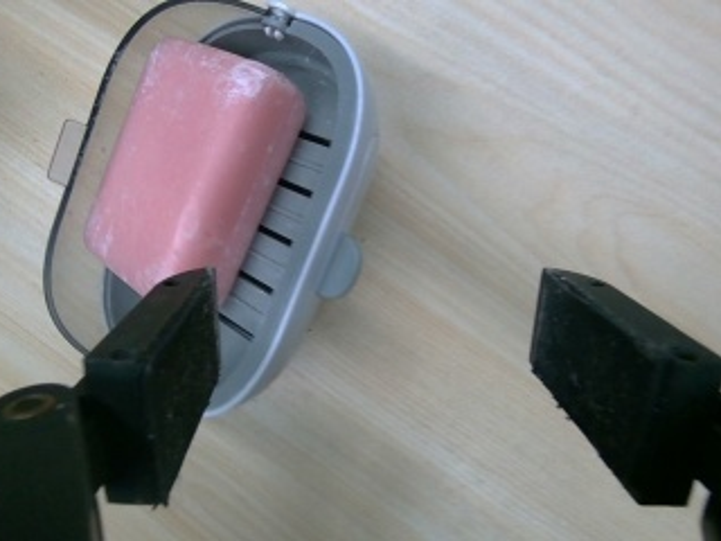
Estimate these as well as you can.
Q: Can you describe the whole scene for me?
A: A pale wood-grain surface is seen from above, with an open grey container holding a pink bar of soap on the left. Two black gripper jaws reach in from the lower left and lower right, and the surface between them is mostly bare.
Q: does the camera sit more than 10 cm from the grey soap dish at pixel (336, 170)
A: yes
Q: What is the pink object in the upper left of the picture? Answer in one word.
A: Soap
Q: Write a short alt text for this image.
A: A pink bar rests in an open grey slotted dish on a wood-grain surface, with black gripper jaws in view.
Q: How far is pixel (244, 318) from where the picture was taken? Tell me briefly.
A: Around 16.6 cm.
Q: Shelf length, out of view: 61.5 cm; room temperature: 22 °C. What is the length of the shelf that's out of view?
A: The shelf is 61.5 cm long.
